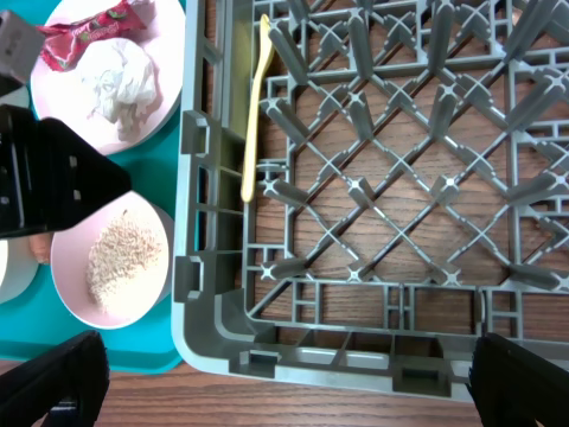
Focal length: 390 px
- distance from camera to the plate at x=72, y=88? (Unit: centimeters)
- 39.3 cm
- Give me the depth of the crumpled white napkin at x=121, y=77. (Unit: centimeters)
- 35.0 cm
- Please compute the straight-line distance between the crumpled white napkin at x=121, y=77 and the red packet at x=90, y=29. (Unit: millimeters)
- 54 mm
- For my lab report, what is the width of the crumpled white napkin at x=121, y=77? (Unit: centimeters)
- 7.8 cm
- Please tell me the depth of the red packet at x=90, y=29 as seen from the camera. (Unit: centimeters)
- 35.1 cm
